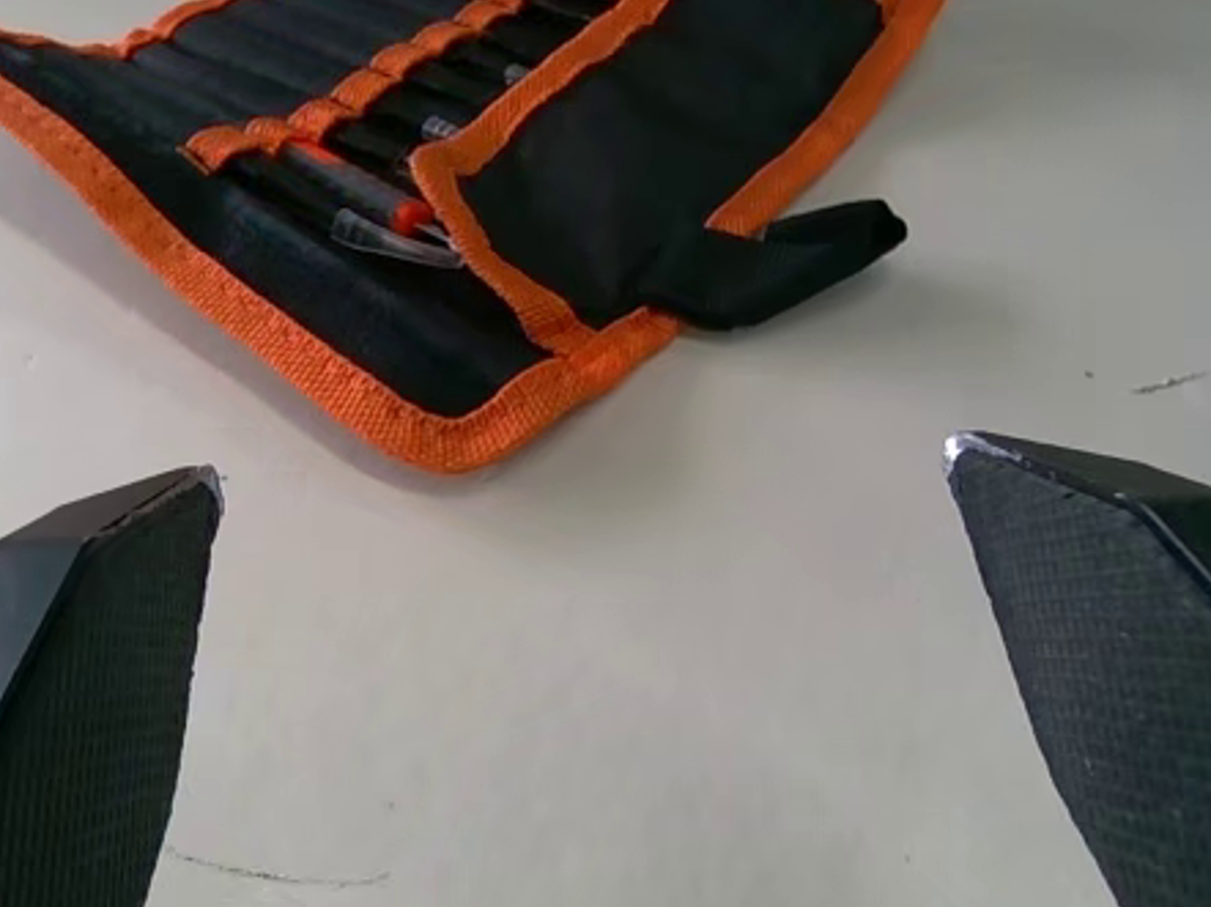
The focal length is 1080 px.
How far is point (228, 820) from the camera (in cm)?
13.1
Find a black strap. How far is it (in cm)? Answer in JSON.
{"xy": [716, 280], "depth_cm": 20.0}
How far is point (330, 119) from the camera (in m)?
0.236
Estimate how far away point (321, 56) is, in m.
0.256
